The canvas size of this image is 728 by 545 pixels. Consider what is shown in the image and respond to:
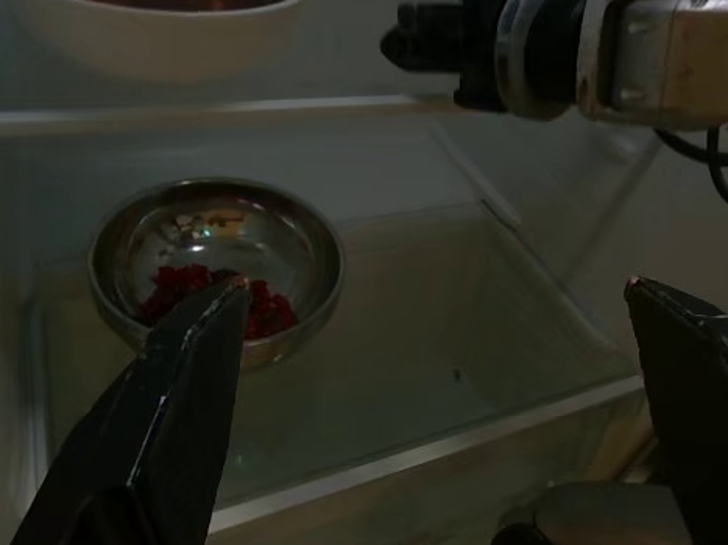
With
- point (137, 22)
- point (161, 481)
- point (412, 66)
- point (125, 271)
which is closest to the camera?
point (161, 481)

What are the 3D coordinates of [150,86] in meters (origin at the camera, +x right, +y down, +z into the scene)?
(-0.095, -0.084, 0.280)

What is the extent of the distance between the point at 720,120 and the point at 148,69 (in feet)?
0.734

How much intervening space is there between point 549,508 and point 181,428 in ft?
1.278

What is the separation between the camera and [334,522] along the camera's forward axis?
43.1cm

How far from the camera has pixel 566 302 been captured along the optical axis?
572 millimetres

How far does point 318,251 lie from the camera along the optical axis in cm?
46.5

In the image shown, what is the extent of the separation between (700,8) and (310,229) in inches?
12.51

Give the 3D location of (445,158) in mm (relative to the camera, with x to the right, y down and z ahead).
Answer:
(94, -132, 711)

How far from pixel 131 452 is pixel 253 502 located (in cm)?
34.3

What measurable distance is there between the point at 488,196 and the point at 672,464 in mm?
589

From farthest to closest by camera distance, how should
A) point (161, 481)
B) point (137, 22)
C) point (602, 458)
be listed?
1. point (602, 458)
2. point (137, 22)
3. point (161, 481)

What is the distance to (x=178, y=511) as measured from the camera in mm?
77

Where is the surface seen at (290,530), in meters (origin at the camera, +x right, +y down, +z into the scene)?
(-0.047, 0.167, 0.414)

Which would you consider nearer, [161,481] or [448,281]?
[161,481]

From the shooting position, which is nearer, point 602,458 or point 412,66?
point 412,66

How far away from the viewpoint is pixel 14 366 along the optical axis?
15.97 inches

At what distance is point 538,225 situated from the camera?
0.597 meters

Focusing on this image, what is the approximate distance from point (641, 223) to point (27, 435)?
449mm

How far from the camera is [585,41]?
0.234 m

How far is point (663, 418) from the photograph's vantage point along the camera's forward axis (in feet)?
0.301

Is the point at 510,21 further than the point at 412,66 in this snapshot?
No

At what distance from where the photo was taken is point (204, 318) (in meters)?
0.089
